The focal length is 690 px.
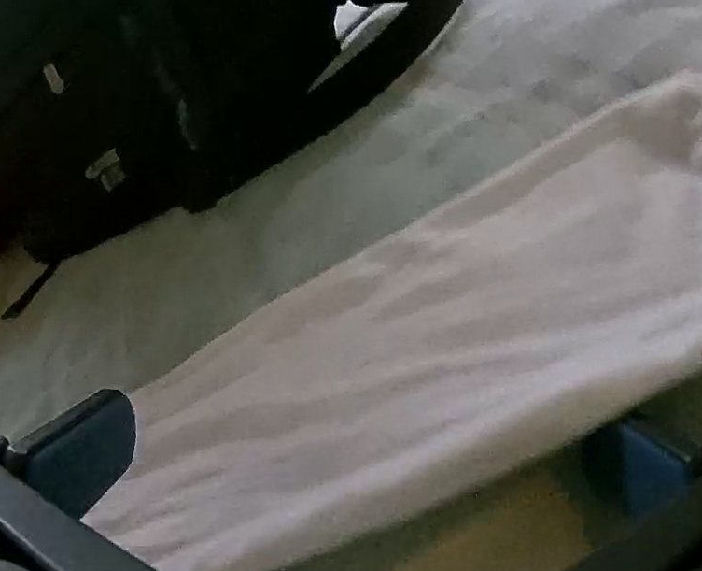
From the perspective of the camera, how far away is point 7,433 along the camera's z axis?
1.116 ft

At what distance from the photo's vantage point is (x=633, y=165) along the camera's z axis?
0.567ft

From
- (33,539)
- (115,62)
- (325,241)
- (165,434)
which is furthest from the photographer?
(115,62)

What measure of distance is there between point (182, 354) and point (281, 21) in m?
0.24

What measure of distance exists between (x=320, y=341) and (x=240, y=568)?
0.07 metres

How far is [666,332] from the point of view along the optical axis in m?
0.13

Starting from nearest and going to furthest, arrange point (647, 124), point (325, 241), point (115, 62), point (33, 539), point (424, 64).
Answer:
point (33, 539)
point (647, 124)
point (325, 241)
point (424, 64)
point (115, 62)

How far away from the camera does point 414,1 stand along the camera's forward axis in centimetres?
36.0

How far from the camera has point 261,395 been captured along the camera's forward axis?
20.5cm

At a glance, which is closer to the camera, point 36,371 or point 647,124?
point 647,124

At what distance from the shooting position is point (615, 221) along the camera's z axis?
162mm

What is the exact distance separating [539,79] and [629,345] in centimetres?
14.9

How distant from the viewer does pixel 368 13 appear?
463 mm

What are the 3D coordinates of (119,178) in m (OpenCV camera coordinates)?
(-0.154, -0.069, 0.440)

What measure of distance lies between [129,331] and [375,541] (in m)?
0.22

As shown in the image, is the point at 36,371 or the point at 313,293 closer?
the point at 313,293

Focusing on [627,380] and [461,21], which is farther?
[461,21]

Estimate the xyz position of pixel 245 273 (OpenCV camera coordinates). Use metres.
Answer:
(-0.044, -0.005, 0.288)

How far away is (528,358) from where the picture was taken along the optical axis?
147 millimetres

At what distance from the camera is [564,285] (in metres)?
0.16

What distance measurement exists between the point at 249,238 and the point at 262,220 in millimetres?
12

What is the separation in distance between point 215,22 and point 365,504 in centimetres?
33.6

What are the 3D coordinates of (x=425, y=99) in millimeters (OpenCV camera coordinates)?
(33, -83, 303)
